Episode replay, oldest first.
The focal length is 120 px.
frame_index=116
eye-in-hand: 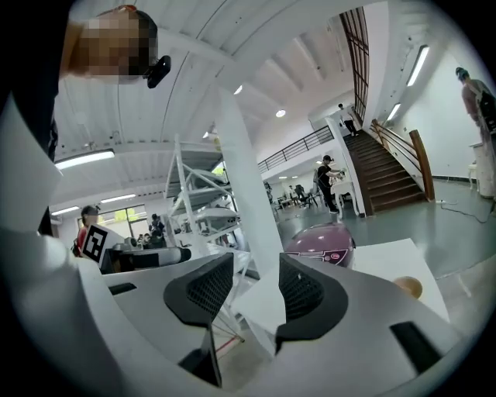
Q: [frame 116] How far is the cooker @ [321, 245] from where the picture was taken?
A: I'd estimate 0.35 metres.
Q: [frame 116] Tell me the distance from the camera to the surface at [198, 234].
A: 0.86 metres from the camera.
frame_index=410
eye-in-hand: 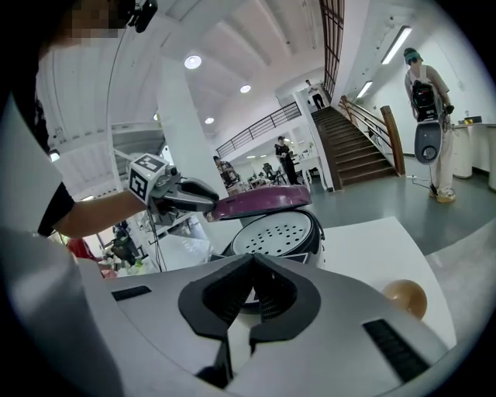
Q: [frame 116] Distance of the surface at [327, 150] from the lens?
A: About 5.24 metres from the camera.
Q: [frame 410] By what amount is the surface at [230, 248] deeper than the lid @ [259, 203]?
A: The surface at [230, 248] sits 0.12 metres further back.
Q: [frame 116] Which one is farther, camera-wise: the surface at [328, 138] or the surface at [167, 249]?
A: the surface at [328, 138]
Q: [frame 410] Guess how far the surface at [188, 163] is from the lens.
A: Depth: 0.78 metres.
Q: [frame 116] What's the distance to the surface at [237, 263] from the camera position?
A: Roughly 1.17 metres.
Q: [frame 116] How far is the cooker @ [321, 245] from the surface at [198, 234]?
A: Straight line: 0.85 metres.
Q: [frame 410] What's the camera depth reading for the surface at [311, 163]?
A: Maybe 2.27 metres.
